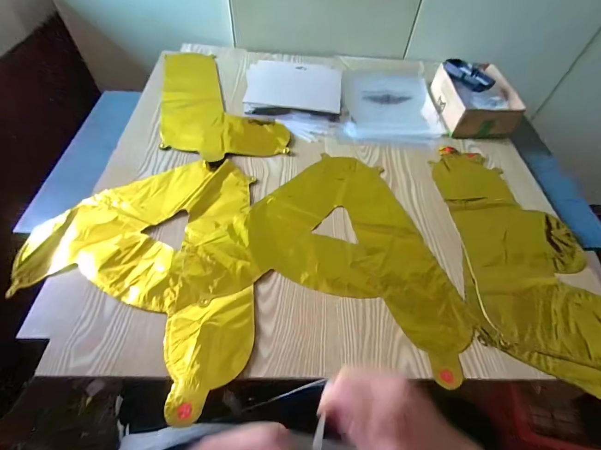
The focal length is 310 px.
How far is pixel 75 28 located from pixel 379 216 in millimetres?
1016

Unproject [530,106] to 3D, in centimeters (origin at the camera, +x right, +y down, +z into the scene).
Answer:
(75.8, -39.2, 103.2)

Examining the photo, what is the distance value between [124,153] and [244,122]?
237 mm

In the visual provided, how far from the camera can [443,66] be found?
701 mm

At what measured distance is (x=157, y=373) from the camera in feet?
1.227

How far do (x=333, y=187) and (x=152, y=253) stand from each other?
1.034ft

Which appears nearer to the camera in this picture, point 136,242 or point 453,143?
point 136,242

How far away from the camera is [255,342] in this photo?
15.50 inches

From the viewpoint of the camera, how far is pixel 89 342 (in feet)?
1.272

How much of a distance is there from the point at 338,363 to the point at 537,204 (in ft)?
1.533

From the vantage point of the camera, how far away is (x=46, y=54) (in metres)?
0.919

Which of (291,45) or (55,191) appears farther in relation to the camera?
(291,45)

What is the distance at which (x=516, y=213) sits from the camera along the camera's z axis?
21.44 inches

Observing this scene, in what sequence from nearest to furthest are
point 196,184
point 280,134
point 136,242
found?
1. point 136,242
2. point 196,184
3. point 280,134

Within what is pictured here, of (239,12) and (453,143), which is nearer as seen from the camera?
(453,143)

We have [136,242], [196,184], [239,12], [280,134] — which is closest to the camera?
[136,242]

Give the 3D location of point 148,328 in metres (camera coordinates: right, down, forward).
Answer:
(-0.193, 0.132, 0.397)

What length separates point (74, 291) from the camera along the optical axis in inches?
16.57

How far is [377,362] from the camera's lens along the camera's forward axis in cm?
39.0

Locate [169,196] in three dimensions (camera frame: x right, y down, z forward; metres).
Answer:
(-0.220, -0.048, 0.526)

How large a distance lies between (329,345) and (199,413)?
0.167 meters

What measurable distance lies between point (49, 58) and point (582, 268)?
1380 millimetres

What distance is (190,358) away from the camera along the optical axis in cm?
37.4
